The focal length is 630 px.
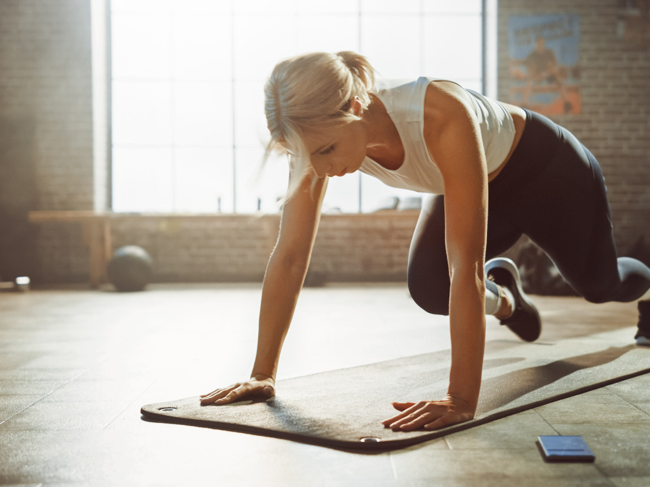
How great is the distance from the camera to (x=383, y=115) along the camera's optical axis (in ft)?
4.70

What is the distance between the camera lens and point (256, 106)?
4.57 feet

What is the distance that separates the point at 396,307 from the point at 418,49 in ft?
11.7

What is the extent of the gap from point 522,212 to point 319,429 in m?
0.91

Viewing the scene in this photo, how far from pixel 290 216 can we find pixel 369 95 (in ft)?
1.29

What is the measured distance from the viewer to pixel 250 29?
6676 millimetres

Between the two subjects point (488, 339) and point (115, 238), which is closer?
point (488, 339)

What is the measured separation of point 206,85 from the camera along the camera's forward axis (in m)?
6.72

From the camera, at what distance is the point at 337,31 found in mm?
6656

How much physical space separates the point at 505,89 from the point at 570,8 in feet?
3.56

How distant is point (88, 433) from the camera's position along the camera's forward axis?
4.62 ft

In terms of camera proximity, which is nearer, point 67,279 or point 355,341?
point 355,341

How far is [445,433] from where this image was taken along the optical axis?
1310 mm

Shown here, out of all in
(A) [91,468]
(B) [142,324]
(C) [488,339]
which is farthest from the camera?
(B) [142,324]

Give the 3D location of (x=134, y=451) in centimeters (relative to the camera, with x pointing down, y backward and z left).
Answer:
(42, -127, 38)

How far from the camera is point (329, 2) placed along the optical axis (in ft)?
21.9

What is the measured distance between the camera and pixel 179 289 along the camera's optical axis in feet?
19.2

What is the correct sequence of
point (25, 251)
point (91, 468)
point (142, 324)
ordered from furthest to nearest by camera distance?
point (25, 251) > point (142, 324) > point (91, 468)

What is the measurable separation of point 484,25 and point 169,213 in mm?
3871

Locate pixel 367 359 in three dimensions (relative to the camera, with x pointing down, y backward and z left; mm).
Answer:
(425, -2302, -157)

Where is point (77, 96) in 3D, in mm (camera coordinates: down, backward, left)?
(-1518, -6611, 2548)

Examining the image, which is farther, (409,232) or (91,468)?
(409,232)

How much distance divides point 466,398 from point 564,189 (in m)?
0.79
